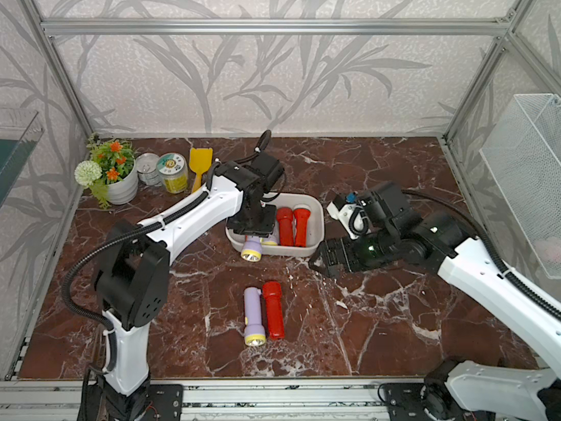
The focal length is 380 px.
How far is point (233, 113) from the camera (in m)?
1.212
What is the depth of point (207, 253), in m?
0.972
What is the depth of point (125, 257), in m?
0.554
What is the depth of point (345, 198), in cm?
71.6
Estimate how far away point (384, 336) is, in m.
0.843
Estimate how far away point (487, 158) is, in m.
0.907
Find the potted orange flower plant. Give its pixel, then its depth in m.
(110, 172), 0.969 m
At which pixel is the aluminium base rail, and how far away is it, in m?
(41, 406), 0.765 m
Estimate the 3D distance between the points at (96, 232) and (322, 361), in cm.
65.4
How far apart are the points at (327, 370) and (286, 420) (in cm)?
12.9
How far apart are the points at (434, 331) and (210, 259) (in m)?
0.549
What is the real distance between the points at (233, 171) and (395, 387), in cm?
55.7
